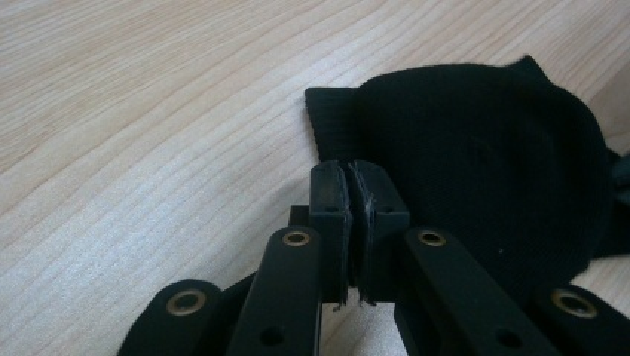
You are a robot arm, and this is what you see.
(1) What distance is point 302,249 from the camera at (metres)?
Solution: Roughly 0.066 m from the viewpoint.
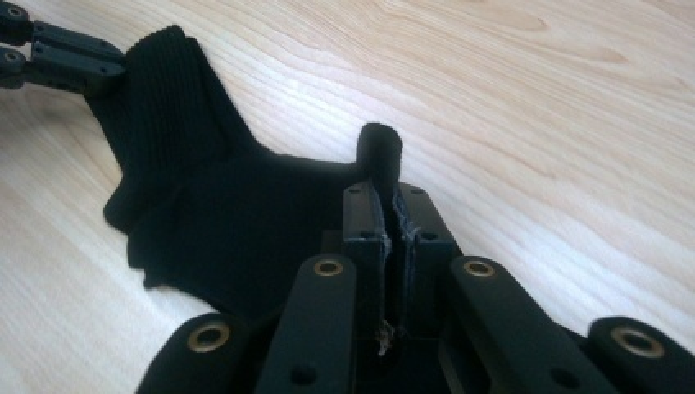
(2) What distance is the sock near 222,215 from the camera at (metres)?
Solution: Roughly 0.186 m from the viewpoint.
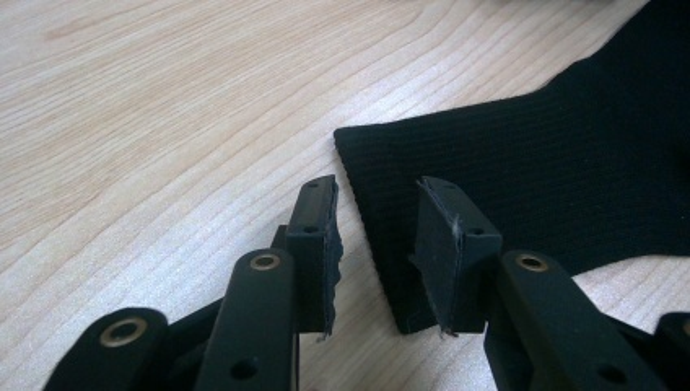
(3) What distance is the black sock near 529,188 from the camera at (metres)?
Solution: Roughly 0.129 m from the viewpoint.
